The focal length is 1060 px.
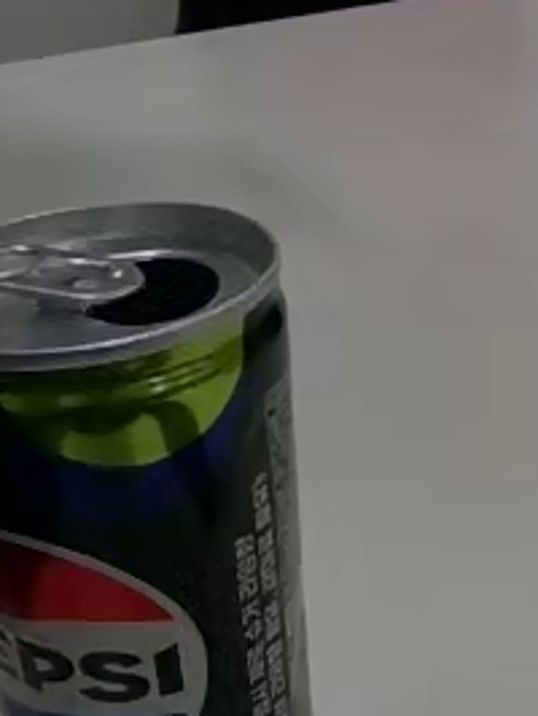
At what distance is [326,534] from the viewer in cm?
25.4

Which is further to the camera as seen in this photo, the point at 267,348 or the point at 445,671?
the point at 445,671

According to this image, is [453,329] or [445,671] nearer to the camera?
[445,671]

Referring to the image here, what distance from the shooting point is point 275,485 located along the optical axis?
141 millimetres

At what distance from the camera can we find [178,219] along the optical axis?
0.155 meters

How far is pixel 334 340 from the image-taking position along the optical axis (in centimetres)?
35.3

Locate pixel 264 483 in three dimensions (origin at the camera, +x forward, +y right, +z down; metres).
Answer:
(0.138, -0.001, 0.017)

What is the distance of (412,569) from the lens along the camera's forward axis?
9.44 inches

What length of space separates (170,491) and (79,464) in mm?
12

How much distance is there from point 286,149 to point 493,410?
29.1cm

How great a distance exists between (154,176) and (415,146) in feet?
0.435

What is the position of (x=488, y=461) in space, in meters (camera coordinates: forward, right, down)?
(0.281, 0.057, 0.028)

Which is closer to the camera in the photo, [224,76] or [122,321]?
[122,321]

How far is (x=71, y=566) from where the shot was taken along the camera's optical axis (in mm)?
130

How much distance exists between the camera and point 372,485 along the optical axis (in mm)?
272

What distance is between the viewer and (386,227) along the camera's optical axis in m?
0.450

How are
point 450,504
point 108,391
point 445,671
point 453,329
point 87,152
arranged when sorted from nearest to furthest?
point 108,391
point 445,671
point 450,504
point 453,329
point 87,152

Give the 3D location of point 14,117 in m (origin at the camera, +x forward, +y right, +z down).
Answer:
(0.670, -0.158, -0.148)

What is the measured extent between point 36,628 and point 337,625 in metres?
0.101

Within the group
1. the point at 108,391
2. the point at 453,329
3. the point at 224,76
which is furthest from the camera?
the point at 224,76

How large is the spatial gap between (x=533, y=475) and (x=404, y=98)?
0.415 m

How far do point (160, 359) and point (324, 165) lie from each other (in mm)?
425

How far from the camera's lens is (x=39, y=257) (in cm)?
14.7
